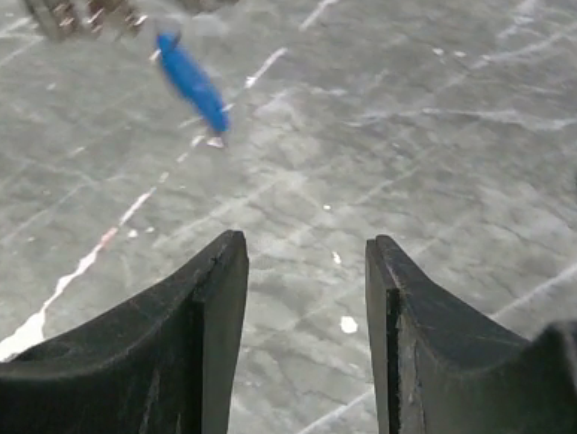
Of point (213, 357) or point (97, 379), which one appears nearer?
point (97, 379)

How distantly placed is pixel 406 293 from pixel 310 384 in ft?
0.507

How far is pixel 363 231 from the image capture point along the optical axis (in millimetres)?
265

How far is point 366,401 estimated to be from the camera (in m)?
0.240

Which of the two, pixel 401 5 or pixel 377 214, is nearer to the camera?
pixel 377 214

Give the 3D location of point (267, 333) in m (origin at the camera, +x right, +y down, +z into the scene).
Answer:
(-0.009, 0.049, 0.257)

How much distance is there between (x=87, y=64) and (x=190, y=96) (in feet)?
0.219

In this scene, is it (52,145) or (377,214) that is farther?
(52,145)

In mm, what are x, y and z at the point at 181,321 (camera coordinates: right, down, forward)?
(-17, 16, 96)

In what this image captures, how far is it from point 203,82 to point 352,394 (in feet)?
0.567

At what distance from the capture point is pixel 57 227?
0.294 m

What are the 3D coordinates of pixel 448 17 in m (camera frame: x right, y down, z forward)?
(0.084, -0.105, 0.297)

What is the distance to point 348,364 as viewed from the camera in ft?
0.808

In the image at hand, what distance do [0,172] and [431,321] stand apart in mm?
284

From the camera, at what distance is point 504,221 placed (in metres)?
0.255

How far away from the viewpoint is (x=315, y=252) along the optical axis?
0.871 feet

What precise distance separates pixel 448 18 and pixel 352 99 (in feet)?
0.226

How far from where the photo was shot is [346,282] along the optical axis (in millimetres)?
258

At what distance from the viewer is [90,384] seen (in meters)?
0.062

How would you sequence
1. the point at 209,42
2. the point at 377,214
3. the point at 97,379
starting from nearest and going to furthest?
the point at 97,379 → the point at 377,214 → the point at 209,42

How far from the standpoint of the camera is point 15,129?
32.0cm

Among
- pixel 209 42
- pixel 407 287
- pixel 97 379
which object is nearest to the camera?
pixel 97 379

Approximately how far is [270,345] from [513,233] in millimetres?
116
